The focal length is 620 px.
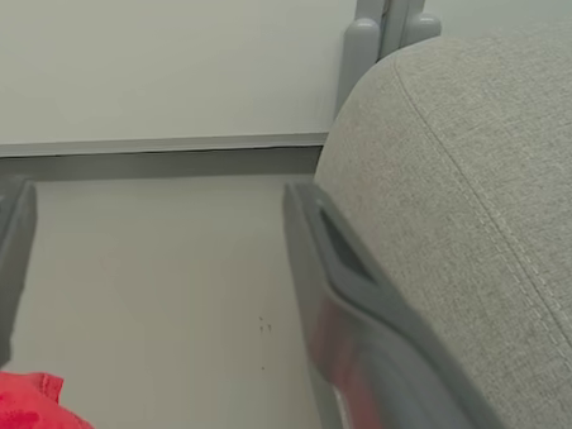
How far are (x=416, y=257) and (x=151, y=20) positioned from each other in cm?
50.3

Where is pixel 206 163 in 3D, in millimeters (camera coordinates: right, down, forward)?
(-118, -78, 946)

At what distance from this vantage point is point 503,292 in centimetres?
32.4

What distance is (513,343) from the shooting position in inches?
12.15

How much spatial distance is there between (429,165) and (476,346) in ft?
0.40

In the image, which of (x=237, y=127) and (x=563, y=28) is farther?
(x=237, y=127)

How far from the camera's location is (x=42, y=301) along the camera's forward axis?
0.71 m

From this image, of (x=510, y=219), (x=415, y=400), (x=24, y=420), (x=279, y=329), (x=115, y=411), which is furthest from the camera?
(x=279, y=329)

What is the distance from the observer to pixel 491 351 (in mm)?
314

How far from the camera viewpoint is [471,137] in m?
0.40

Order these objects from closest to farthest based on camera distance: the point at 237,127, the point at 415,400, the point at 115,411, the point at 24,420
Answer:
the point at 415,400, the point at 24,420, the point at 115,411, the point at 237,127

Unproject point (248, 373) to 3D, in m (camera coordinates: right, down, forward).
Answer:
(-0.039, 0.168, 0.670)

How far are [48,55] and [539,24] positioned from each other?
1.772 ft

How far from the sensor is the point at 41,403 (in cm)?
41.4

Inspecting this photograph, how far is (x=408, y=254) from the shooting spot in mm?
386

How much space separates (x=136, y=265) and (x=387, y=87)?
1.387ft

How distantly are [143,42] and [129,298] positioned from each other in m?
0.32

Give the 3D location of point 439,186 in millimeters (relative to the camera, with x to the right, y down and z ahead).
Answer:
(87, -17, 388)

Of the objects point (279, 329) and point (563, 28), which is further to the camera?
point (279, 329)

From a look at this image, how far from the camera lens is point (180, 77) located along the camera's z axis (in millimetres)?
791

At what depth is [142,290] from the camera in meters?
0.74

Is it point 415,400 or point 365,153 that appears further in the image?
point 365,153

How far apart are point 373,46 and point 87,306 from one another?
1.539 feet
